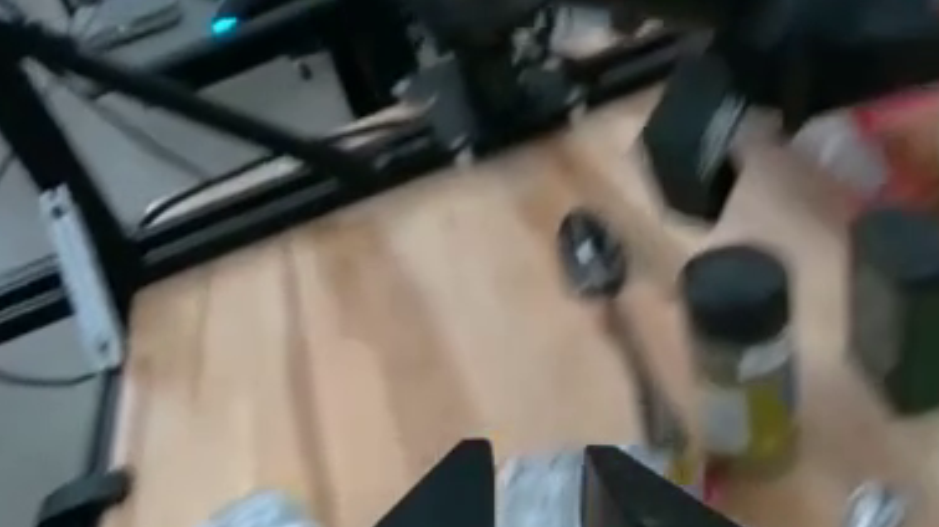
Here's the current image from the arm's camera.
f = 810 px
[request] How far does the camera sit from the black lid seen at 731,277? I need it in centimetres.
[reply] Somewhere near 32.3 cm.
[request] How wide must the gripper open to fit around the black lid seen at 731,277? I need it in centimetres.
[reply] I'd say 4.0 cm.
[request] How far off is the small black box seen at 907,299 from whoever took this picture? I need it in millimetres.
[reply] The small black box seen at 907,299 sits about 331 mm away.
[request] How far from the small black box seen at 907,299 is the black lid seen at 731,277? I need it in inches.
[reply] It's about 3.0 in.
